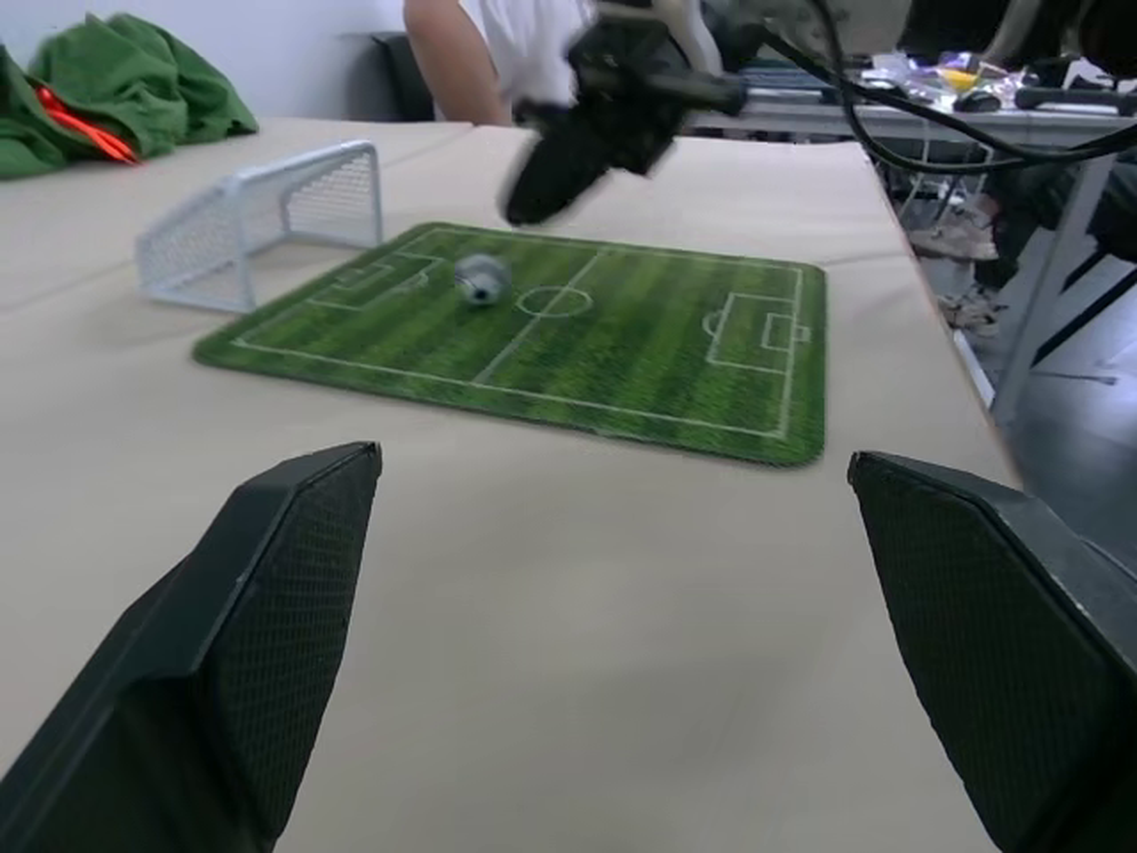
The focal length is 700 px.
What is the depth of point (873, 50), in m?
0.282
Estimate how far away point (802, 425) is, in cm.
22.0
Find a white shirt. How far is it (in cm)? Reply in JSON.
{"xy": [526, 34], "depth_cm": 100.1}
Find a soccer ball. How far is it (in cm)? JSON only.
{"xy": [480, 274], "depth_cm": 31.1}
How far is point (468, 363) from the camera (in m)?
0.258
